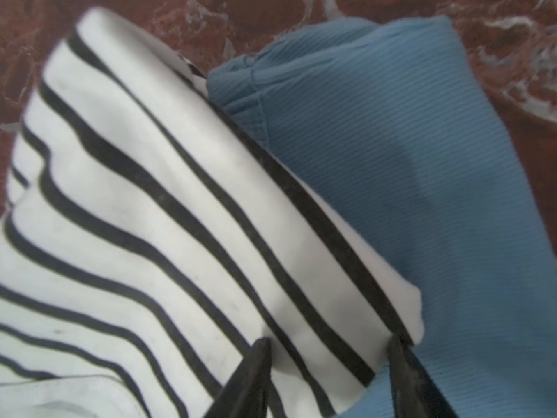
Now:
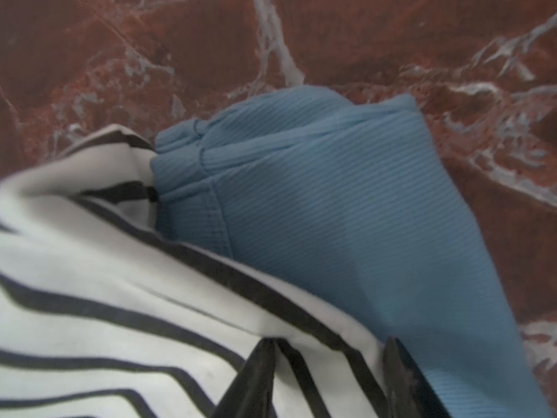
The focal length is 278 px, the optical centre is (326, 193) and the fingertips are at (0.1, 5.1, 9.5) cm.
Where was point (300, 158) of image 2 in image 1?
[341, 70]
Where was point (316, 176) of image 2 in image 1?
[355, 87]
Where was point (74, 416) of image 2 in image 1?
[111, 323]
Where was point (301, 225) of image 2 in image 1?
[339, 134]
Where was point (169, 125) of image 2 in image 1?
[220, 63]
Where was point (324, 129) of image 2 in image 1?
[365, 41]
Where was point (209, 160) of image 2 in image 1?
[258, 77]
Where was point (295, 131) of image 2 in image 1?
[337, 47]
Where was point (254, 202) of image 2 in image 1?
[297, 115]
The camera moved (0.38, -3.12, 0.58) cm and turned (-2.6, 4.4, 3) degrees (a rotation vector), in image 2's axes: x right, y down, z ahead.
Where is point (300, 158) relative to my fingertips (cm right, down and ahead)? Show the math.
Match in image 1: (341, 70)
Lens distortion: small
With the camera's turn undone = (341, 70) rotated by (2.6, -4.4, -3) degrees = (313, 55)
Parallax in y = 55 - 158 = -103 px
Pixels from centre = 55 - 193 = -138 px
Depth = (focal length × move down - pixels from centre × move ahead) / parallax = (278 × (-3.12) - (-138) × 0.58) / (-103) = (-867.36 - (-80.04)) / (-103) = -787.32 / (-103) = 7.6 cm
Right of the camera = (x - centre x) × depth / focal length = (300 - 326) × 7.6 / 278 = -0.7 cm
Down from the camera = (y - centre y) × depth / focal length = (158 - 193) × 7.6 / 278 = -1.0 cm
From the fingertips = (right, down, depth) - fingertips = (-0.7, -1.0, 7.6) - (0.1, 5.1, 9.5) = (-0.8, -6.1, -1.9) cm
Between the fingers? no
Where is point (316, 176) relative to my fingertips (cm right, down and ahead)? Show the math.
Match in image 1: (355, 87)
Lens distortion: small
With the camera's turn undone = (355, 87) rotated by (2.6, -4.4, -3) degrees = (328, 72)
Parallax in y = 72 - 176 = -104 px
Pixels from centre = 72 - 193 = -121 px
Depth = (focal length × move down - pixels from centre × move ahead) / parallax = (278 × (-3.12) - (-121) × 0.58) / (-104) = (-867.36 - (-70.18)) / (-104) = -797.18 / (-104) = 7.7 cm
Right of the camera = (x - centre x) × depth / focal length = (316 - 326) × 7.7 / 278 = -0.3 cm
Down from the camera = (y - centre y) × depth / focal length = (176 - 193) × 7.7 / 278 = -0.5 cm
From the fingertips = (right, down, depth) - fingertips = (-0.3, -0.5, 7.7) - (0.1, 5.1, 9.5) = (-0.4, -5.6, -1.8) cm
Between the fingers? no
